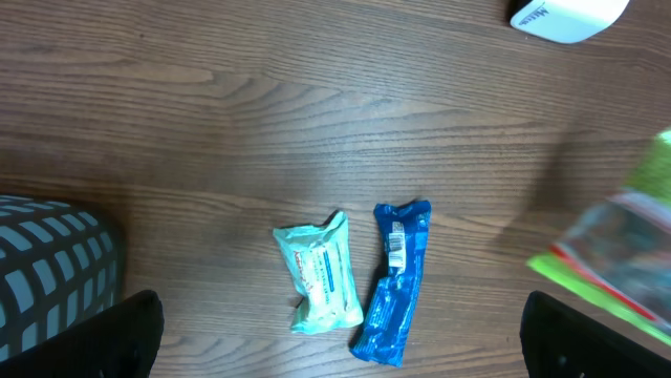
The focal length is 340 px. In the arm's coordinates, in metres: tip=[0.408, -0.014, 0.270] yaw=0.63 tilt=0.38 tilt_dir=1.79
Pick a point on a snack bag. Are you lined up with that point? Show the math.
Snack bag: at (312, 245)
Spot straight below the gripper: (295, 193)
Gap right in the picture ≈ 0.015 m
Gap up in the picture ≈ -0.047 m
Picture right, in the arm's axes = (cos(yaw), sin(yaw)) = (cos(0.63), sin(0.63)) = (0.808, 0.589)
Picture up, in the arm's axes = (-sin(yaw), cos(yaw)) = (-0.589, 0.808)
Move = gap right × picture right + gap up × picture up = 0.015 × (0.808, 0.589) + (-0.047) × (-0.589, 0.808) = (0.040, -0.029) m
Target = tip + move = (0.408, -0.014) + (0.040, -0.029) = (0.448, -0.043) m
Distance to move = √(0.040² + (-0.029)²) = 0.049 m
Lined up (within 0.02 m)? 0.049 ≥ 0.02, so no
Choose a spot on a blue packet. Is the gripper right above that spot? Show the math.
Blue packet: at (402, 221)
Spot straight below the gripper: (295, 193)
Gap right in the picture ≈ 0.112 m
Gap up in the picture ≈ -0.028 m
Picture right, in the arm's axes = (cos(yaw), sin(yaw)) = (cos(0.63), sin(0.63)) = (0.808, 0.589)
Picture up, in the arm's axes = (-sin(yaw), cos(yaw)) = (-0.589, 0.808)
Move = gap right × picture right + gap up × picture up = 0.112 × (0.808, 0.589) + (-0.028) × (-0.589, 0.808) = (0.107, 0.043) m
Target = tip + move = (0.408, -0.014) + (0.107, 0.043) = (0.515, 0.029) m
Distance to move = √(0.107² + 0.043²) = 0.115 m
Lined up (within 0.02 m)? 0.115 ≥ 0.02, so no
